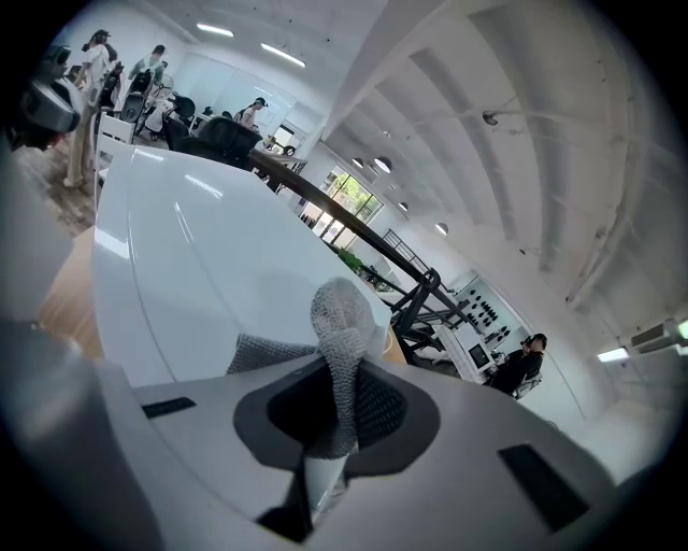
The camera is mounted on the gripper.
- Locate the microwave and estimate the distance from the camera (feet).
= not in the image
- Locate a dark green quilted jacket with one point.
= not found
